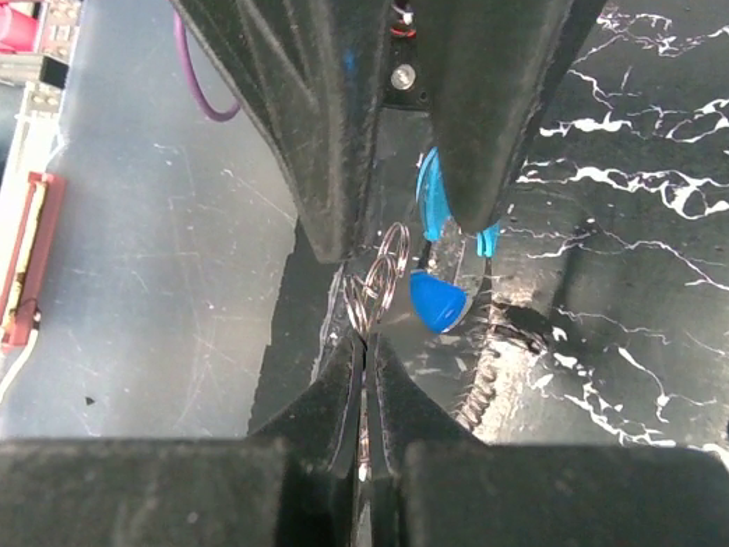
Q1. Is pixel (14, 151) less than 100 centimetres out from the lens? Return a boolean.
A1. True

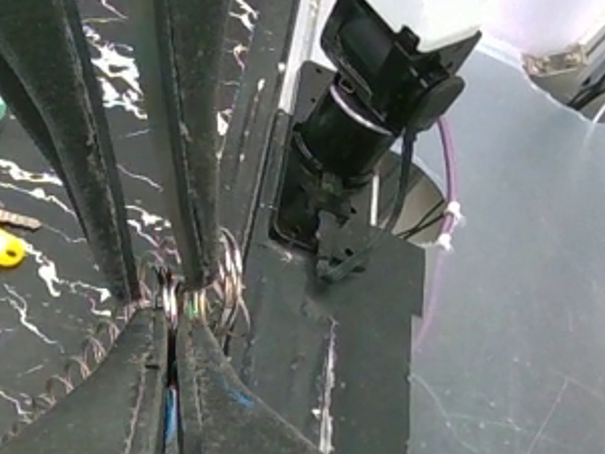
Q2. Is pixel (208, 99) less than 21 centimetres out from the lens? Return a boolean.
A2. True

